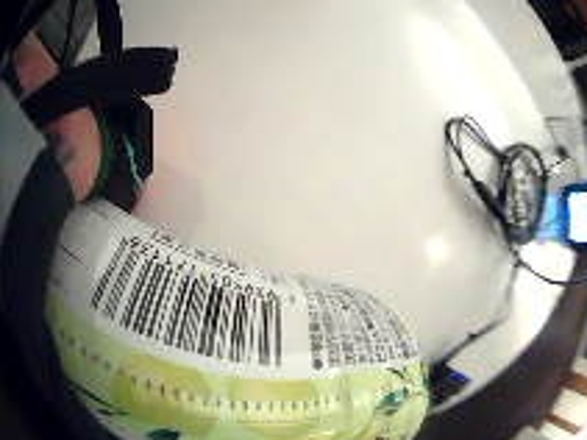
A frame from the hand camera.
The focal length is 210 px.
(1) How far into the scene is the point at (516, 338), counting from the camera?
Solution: 8.8 inches
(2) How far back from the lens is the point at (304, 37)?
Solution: 7.3 inches
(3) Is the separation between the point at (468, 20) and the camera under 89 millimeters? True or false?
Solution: False
